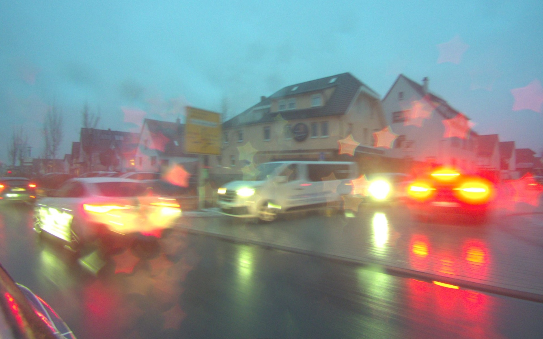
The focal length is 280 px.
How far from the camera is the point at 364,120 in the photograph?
92.0 feet

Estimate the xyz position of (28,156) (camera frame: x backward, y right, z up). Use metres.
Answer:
(-33.06, -27.93, 1.41)

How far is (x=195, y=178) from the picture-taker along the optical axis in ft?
46.2

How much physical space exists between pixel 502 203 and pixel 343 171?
15.2 ft

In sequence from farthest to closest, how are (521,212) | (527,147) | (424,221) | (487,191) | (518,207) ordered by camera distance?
(527,147) > (518,207) > (521,212) > (424,221) > (487,191)

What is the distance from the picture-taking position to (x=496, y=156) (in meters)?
67.4

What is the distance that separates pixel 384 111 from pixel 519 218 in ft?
78.8

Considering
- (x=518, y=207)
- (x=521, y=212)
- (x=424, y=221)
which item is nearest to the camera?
(x=424, y=221)

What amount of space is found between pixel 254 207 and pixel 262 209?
272mm

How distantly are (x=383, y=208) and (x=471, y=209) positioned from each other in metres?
4.19

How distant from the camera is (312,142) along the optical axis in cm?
2549

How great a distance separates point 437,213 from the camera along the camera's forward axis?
317 inches

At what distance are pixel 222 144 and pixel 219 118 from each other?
1066 millimetres

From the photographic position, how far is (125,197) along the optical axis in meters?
4.74

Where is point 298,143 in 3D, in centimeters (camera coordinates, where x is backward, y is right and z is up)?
(-2619, 289, 226)

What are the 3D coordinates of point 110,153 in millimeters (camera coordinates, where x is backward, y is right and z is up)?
(-52526, -29167, 2796)

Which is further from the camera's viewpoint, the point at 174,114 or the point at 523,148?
the point at 523,148

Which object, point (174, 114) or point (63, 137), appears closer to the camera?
point (174, 114)

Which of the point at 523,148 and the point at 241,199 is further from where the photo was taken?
the point at 523,148

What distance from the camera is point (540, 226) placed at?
7242mm

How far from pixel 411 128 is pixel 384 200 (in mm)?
24664

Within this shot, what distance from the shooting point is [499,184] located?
23.8ft

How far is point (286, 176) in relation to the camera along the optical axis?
8.72 meters
